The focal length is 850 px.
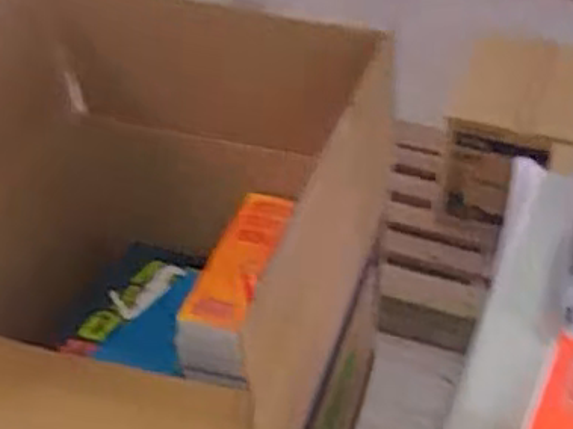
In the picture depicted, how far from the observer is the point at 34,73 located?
81.9 centimetres

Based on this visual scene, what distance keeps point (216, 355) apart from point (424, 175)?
3.826 ft

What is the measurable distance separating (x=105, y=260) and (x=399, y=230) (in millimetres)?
867

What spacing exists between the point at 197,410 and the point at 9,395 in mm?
139

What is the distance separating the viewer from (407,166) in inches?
73.02

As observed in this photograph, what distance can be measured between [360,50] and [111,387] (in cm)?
34.1

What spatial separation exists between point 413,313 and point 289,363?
1136 mm

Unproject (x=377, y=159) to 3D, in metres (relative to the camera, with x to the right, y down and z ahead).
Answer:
(0.078, -0.047, 0.726)

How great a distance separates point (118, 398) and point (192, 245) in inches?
12.08

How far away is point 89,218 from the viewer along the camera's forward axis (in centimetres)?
94.8

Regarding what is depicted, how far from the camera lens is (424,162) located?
1.870 m

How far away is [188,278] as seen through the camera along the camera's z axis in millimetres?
933

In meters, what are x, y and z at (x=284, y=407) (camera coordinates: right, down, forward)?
(-0.001, 0.130, 0.569)

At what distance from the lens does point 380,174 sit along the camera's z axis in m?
0.738

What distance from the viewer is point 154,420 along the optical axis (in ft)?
2.147

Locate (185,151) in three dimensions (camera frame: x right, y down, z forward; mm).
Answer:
(-98, -61, 871)

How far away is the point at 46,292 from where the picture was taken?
0.995 meters

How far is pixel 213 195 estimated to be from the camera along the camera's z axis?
2.981 ft

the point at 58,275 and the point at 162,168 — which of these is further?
the point at 58,275
